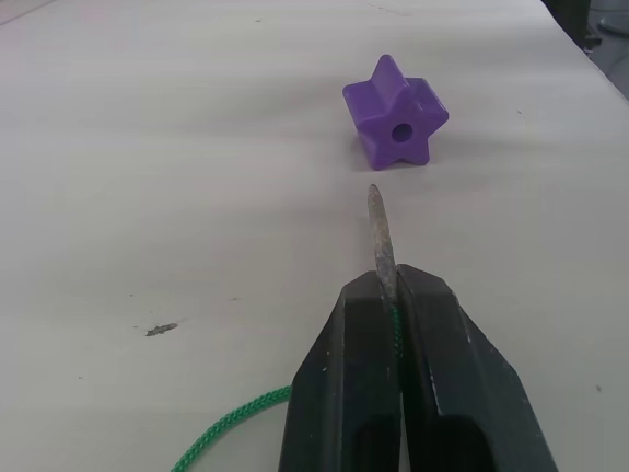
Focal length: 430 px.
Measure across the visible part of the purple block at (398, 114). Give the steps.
Physical size: about 4.2 cm
Opposite edges: (378, 60), (418, 164)
Apparent size = sqrt((418 - 378)^2 + (164 - 60)^2) = 111 px
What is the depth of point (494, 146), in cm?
17.4
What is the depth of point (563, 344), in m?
0.104
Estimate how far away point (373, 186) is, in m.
0.149
